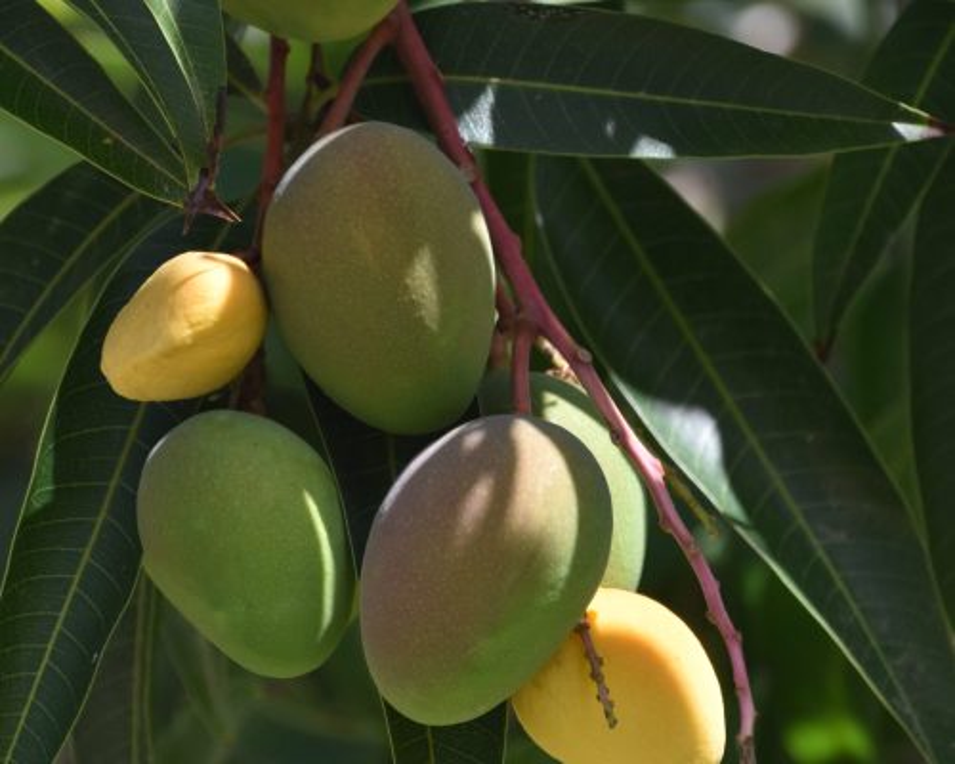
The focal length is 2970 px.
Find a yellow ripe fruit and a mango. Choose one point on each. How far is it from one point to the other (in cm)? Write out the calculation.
Yellow ripe fruit: pixel (186, 329), depth ≈ 95.1 cm
Mango: pixel (381, 275), depth ≈ 94.7 cm
Gap in the image plane ≈ 6.5 cm
Depth gap = 95.1 - 94.7 = 0.4 cm
Total distance = √(gap in the image plane² + depth gap²) = √(6.5² + 0.4²) = 6.5 cm
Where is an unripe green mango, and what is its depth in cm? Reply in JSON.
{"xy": [482, 564], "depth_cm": 90.5}
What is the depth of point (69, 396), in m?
1.041
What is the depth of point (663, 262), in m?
1.154
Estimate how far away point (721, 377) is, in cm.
111.7
